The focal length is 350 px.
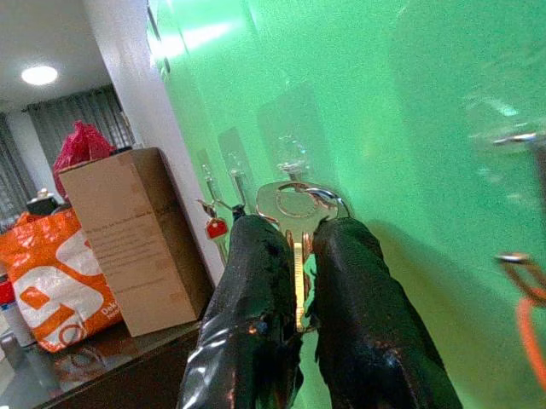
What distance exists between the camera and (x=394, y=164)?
0.276 feet

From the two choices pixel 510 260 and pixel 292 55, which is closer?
pixel 510 260

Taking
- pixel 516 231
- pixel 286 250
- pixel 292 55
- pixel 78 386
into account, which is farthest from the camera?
pixel 78 386

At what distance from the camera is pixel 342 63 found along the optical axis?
88 mm

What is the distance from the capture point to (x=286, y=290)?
0.07 meters

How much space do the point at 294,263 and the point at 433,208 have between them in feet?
0.12

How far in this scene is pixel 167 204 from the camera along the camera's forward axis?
2.519ft

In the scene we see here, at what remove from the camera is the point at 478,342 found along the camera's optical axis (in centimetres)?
7.8

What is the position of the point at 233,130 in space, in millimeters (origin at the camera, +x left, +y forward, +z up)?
(22, 194, 40)

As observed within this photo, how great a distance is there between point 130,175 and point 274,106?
0.65 meters

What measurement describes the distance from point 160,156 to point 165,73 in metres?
0.49

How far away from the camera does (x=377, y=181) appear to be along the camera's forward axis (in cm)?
9.2

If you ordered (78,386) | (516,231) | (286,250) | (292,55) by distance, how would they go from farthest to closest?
(78,386) > (292,55) > (286,250) > (516,231)

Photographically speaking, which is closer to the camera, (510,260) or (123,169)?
(510,260)

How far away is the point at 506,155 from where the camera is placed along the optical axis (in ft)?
0.19

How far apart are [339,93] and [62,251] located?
880mm

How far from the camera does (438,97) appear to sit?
67mm

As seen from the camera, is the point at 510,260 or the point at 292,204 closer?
the point at 510,260

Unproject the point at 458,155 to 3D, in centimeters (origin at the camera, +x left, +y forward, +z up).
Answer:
(-3.7, 6.7, 0.9)

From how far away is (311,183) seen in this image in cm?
12.1

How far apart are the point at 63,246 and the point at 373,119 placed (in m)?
0.89

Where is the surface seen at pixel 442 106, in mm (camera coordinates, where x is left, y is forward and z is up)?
(-33, 67, 18)

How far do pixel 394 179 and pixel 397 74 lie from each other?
25 millimetres
